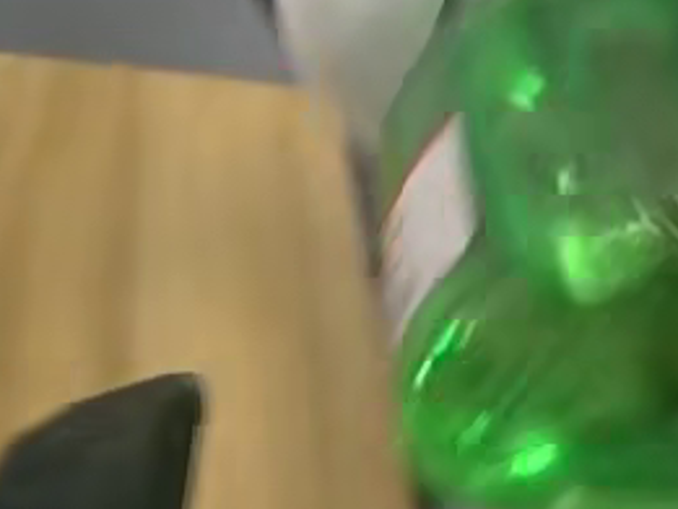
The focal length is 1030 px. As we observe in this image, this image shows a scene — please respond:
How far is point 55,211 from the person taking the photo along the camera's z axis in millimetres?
468

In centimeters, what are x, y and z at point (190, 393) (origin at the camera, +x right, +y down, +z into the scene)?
(-1.3, 1.2, 9.2)

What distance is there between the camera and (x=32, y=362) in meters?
0.390

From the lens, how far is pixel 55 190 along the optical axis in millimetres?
480

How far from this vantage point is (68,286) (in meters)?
0.428

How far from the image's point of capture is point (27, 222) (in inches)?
18.04

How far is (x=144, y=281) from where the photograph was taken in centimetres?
43.6

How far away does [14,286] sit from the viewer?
424mm

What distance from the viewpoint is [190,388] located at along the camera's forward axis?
0.093 metres

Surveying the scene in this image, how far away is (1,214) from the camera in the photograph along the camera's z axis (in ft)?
1.512
